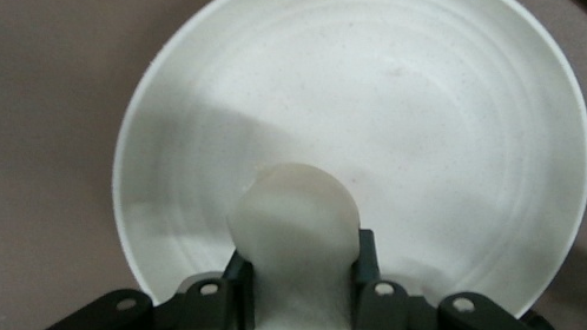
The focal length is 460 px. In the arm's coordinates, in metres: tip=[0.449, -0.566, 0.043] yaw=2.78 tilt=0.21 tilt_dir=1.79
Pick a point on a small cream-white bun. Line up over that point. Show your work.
Small cream-white bun: pixel (294, 255)
Where the gripper would land: (307, 273)
Error right in the picture ≈ -0.005 m
Error up in the picture ≈ 0.024 m
Picture right, in the arm's axes = (cos(yaw), sin(yaw)) = (cos(2.78), sin(2.78)) = (-0.935, 0.354)
Picture up, in the arm's axes = (-sin(yaw), cos(yaw)) = (-0.354, -0.935)
Move = error right * picture right + error up * picture up = -0.005 * (-0.935, 0.354) + 0.024 * (-0.354, -0.935) = (-0.004, -0.024) m
Goal = tip + move = (0.449, -0.566) + (-0.004, -0.024) = (0.445, -0.590) m
Distance to move = sqrt((-0.004)^2 + (-0.024)^2) = 0.024 m
Already lined up (within 0.02 m)? 0.024 >= 0.02, so no
